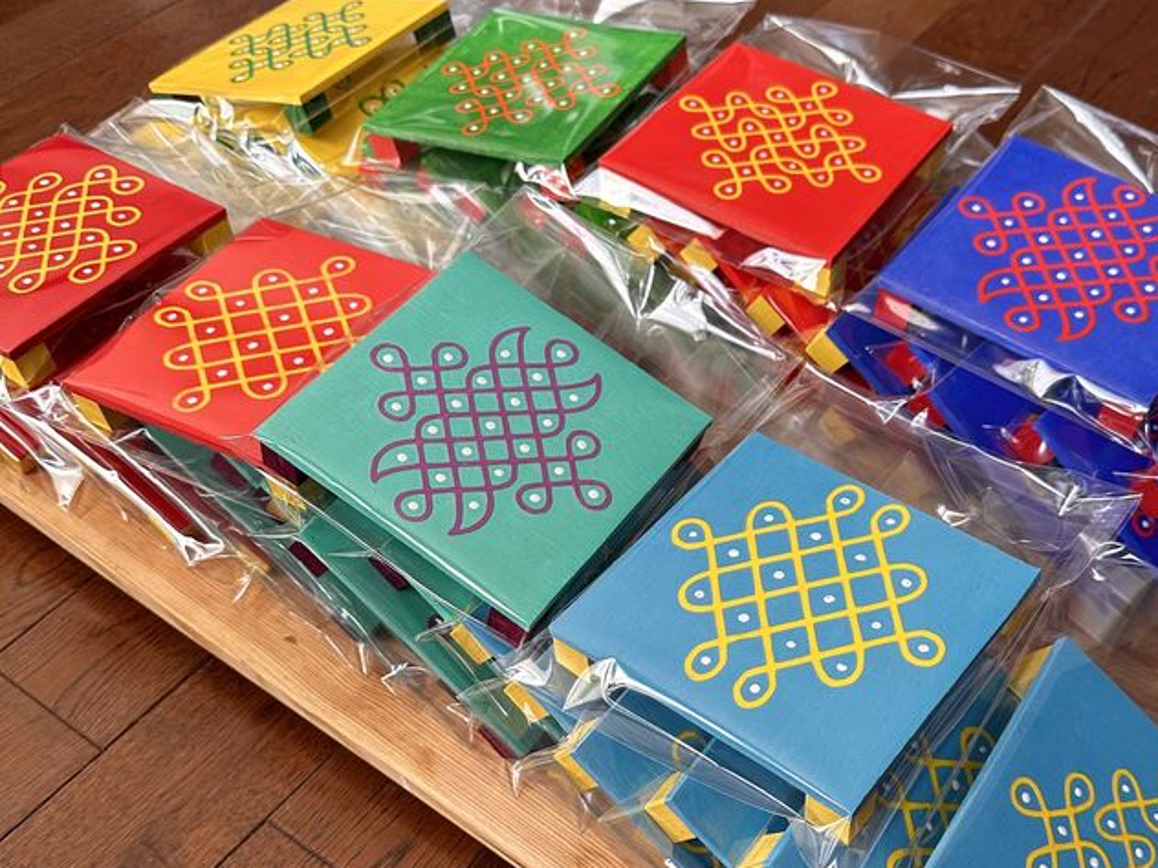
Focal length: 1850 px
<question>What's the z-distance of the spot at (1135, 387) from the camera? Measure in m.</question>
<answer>Somewhere near 0.710m.</answer>
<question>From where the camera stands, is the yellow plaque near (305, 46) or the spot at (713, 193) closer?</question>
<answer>It looks like the spot at (713, 193) is nearer.</answer>
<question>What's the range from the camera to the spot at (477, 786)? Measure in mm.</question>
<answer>It's roughly 743mm from the lens.</answer>
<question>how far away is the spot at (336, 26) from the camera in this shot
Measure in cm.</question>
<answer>Approximately 92.2cm.</answer>
